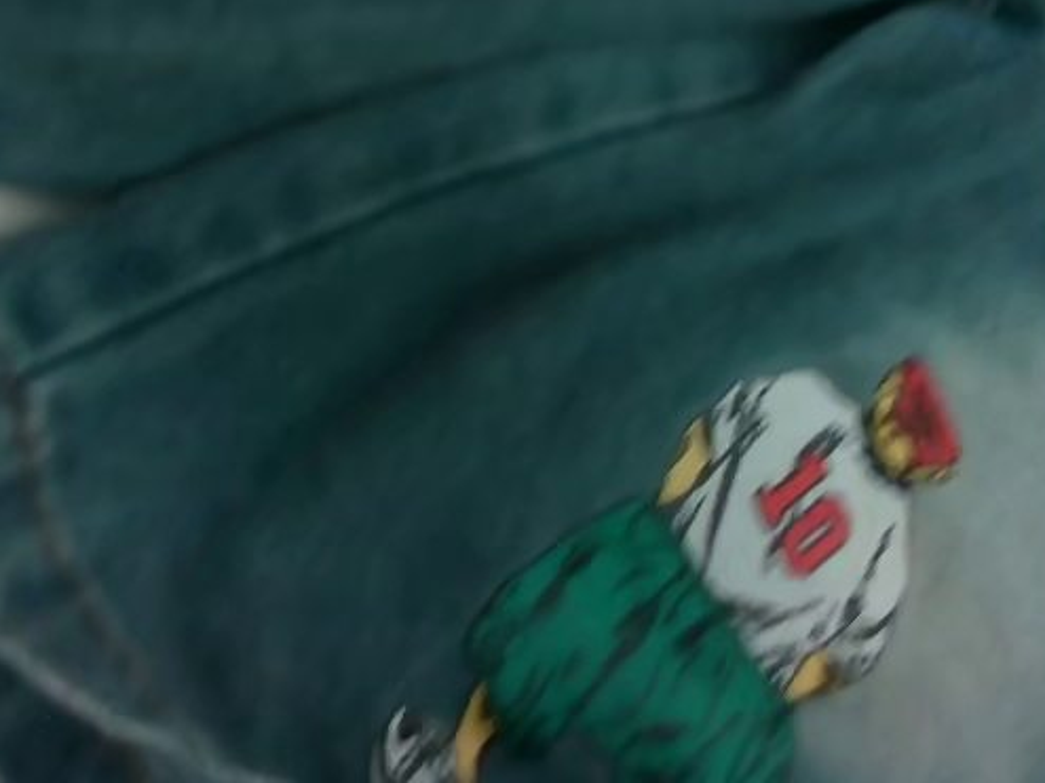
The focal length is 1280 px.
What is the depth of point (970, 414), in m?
0.283
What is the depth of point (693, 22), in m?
0.238
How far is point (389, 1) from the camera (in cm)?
22.3
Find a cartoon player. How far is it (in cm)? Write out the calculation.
Pixel: (678, 655)
Edge pixels: (600, 517), (791, 739)
Apparent span = √((791 − 600)² + (739 − 517)²) = 293 px
Actual span ≈ 5.0 cm
Distance from the camera = focal length × actual span ÷ apparent span = 1280 × 5.0 ÷ 293 = 21.8 cm
